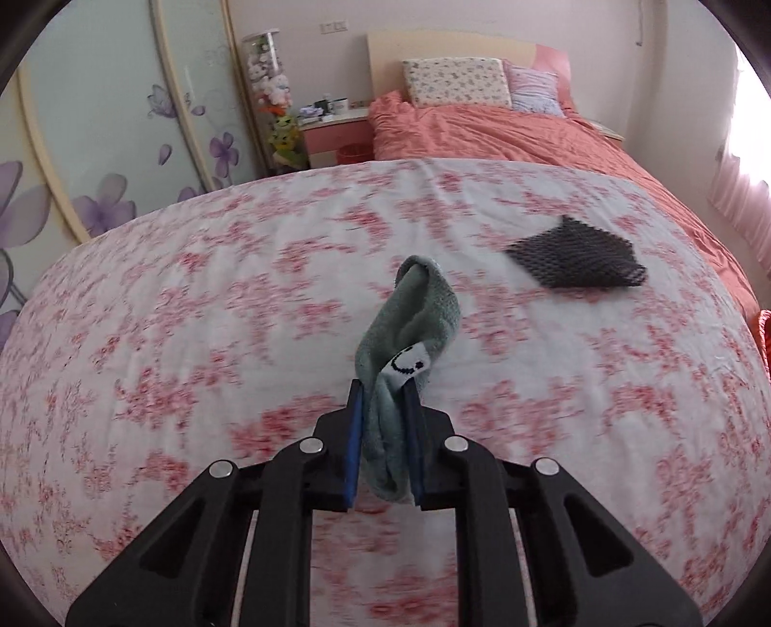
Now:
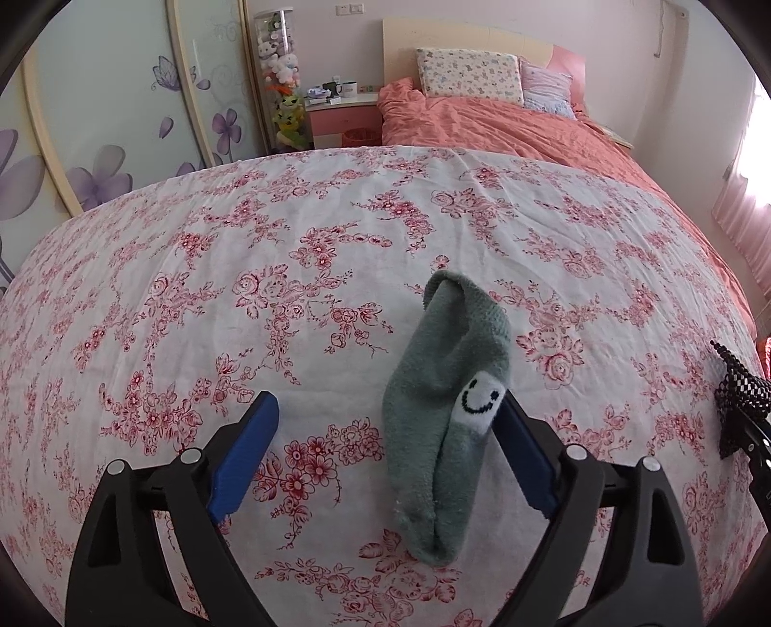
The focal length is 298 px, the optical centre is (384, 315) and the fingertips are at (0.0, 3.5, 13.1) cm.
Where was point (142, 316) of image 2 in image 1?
[151, 322]
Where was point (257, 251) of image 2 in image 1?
[245, 264]
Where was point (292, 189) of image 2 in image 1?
[276, 209]
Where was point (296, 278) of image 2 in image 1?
[275, 283]
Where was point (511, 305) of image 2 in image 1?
[458, 291]
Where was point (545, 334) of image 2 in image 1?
[488, 315]
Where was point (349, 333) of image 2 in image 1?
[315, 323]
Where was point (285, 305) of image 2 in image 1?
[265, 305]
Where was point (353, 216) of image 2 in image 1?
[325, 228]
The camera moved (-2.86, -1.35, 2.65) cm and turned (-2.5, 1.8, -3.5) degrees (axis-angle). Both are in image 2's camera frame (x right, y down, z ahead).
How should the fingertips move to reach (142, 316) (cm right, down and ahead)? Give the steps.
Match in image 1: (151, 322)
Lens distortion: large, but it has little effect on this depth
With the camera's turn undone = (151, 322) rotated by (2.5, -1.8, 3.5) degrees = (136, 294)
Parallax in y = 294 - 316 = -22 px
Pixels from centre = 294 - 315 = -21 px
Depth = (focal length * move down - pixels from centre * move ahead) / parallax = (298 * (-1.35) - (-21) * 2.65) / (-22) = (-402.3 - (-55.65)) / (-22) = -346.65 / (-22) = 15.8 cm
Right of the camera ≈ -16.9 cm
Down from the camera ≈ 0.1 cm
From the fingertips = (right, down, depth) - fingertips = (-16.9, 0.1, 15.8) - (0.0, 3.5, 13.1) = (-16.9, -3.4, 2.7) cm
Would closing now pinch that exact spot? no
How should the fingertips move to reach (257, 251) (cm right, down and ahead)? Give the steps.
Match in image 1: (245, 264)
Lens distortion: too large to triangulate
Depth by eye ≈ 17.7 cm
Right of the camera ≈ -8.2 cm
Down from the camera ≈ -4.1 cm
From the fingertips = (right, down, depth) - fingertips = (-8.2, -4.1, 17.7) - (0.0, 3.5, 13.1) = (-8.2, -7.6, 4.6) cm
Would closing now pinch that exact spot? no
